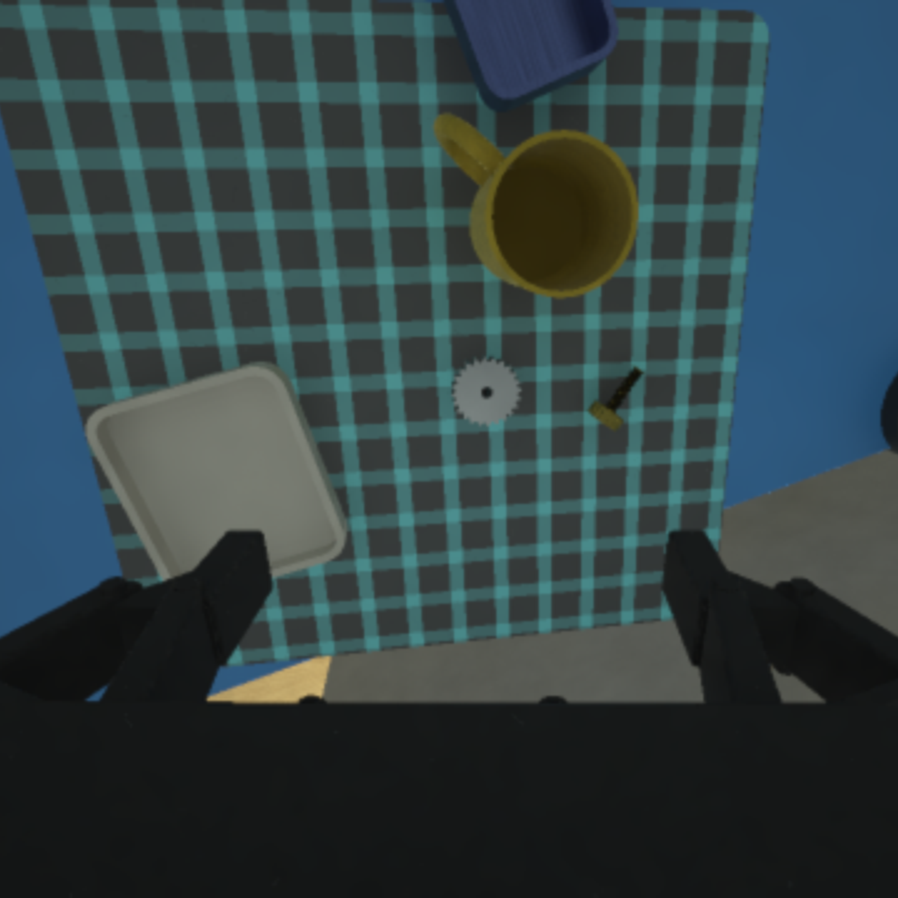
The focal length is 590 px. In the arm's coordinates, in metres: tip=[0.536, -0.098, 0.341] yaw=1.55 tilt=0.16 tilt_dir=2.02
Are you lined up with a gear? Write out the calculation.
Gear: at (495, 397)
Spot straight below the gripper: (440, 367)
Offset right in the picture ≈ 0.034 m
Offset up in the picture ≈ -0.018 m
Picture right, in the arm's axes = (cos(yaw), sin(yaw)) = (cos(1.55), sin(1.55)) = (0.021, 1.000)
Picture up, in the arm's axes = (-sin(yaw), cos(yaw)) = (-1.000, 0.021)
Move = offset right × picture right + offset up × picture up = 0.034 × (0.021, 1.000) + (-0.018) × (-1.000, 0.021) = (0.019, 0.034) m
Goal = tip + move = (0.536, -0.098) + (0.019, 0.034) = (0.555, -0.064) m
Length of the move = √(0.019² + 0.034²) = 0.039 m
Lined up (within 0.02 m)? 0.039 ≥ 0.02, so no
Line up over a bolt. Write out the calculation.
Bolt: at (614, 402)
Spot straight below the gripper: (440, 367)
Offset right in the picture ≈ 0.115 m
Offset up in the picture ≈ -0.025 m
Picture right, in the arm's axes = (cos(yaw), sin(yaw)) = (cos(1.55), sin(1.55)) = (0.021, 1.000)
Picture up, in the arm's axes = (-sin(yaw), cos(yaw)) = (-1.000, 0.021)
Move = offset right × picture right + offset up × picture up = 0.115 × (0.021, 1.000) + (-0.025) × (-1.000, 0.021) = (0.027, 0.114) m
Goal = tip + move = (0.536, -0.098) + (0.027, 0.114) = (0.563, 0.016) m
Length of the move = √(0.027² + 0.114²) = 0.117 m
Already lined up (within 0.02 m)? 0.117 ≥ 0.02, so no
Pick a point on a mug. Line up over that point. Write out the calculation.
Mug: at (547, 208)
Spot straight below the gripper: (440, 367)
Offset right in the picture ≈ 0.069 m
Offset up in the picture ≈ 0.096 m
Picture right, in the arm's axes = (cos(yaw), sin(yaw)) = (cos(1.55), sin(1.55)) = (0.021, 1.000)
Picture up, in the arm's axes = (-sin(yaw), cos(yaw)) = (-1.000, 0.021)
Move = offset right × picture right + offset up × picture up = 0.069 × (0.021, 1.000) + 0.096 × (-1.000, 0.021) = (-0.095, 0.071) m
Goal = tip + move = (0.536, -0.098) + (-0.095, 0.071) = (0.441, -0.027) m
Length of the move = √((-0.095)² + 0.071²) = 0.119 m
Already lined up (within 0.02 m)? 0.119 ≥ 0.02, so no
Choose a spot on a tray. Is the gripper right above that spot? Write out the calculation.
Tray: at (220, 470)
Spot straight below the gripper: (440, 367)
Offset right in the picture ≈ -0.144 m
Offset up in the picture ≈ -0.063 m
Picture right, in the arm's axes = (cos(yaw), sin(yaw)) = (cos(1.55), sin(1.55)) = (0.021, 1.000)
Picture up, in the arm's axes = (-sin(yaw), cos(yaw)) = (-1.000, 0.021)
Move = offset right × picture right + offset up × picture up = -0.144 × (0.021, 1.000) + (-0.063) × (-1.000, 0.021) = (0.060, -0.145) m
Goal = tip + move = (0.536, -0.098) + (0.060, -0.145) = (0.596, -0.243) m
Length of the move = √(0.060² + (-0.145)²) = 0.157 m
Lined up (within 0.02 m)? 0.157 ≥ 0.02, so no
